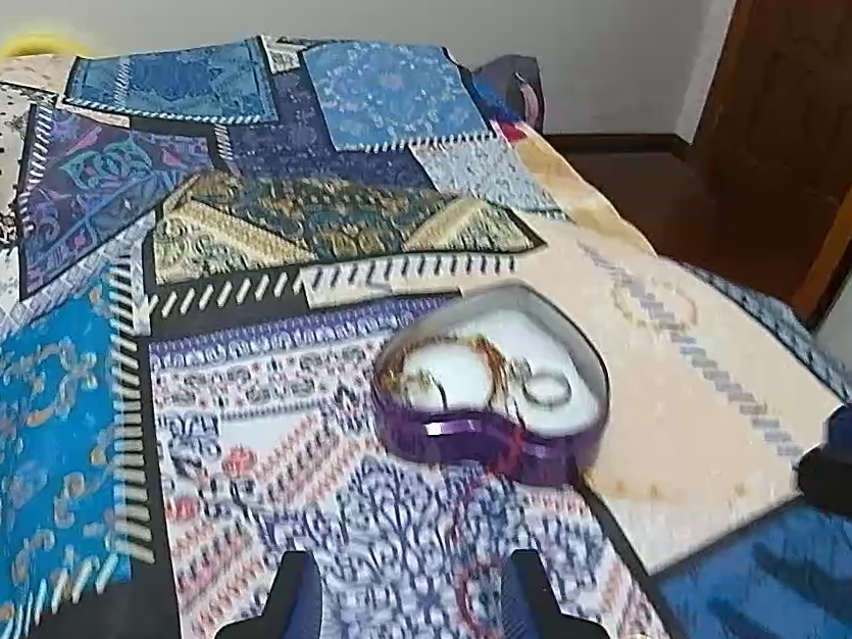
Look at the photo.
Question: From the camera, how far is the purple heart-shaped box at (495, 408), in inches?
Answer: 9.6

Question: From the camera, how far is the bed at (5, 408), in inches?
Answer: 10.8

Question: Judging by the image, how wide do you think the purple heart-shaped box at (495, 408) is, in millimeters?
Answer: 100

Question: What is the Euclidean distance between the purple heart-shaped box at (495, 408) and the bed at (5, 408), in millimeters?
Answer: 245

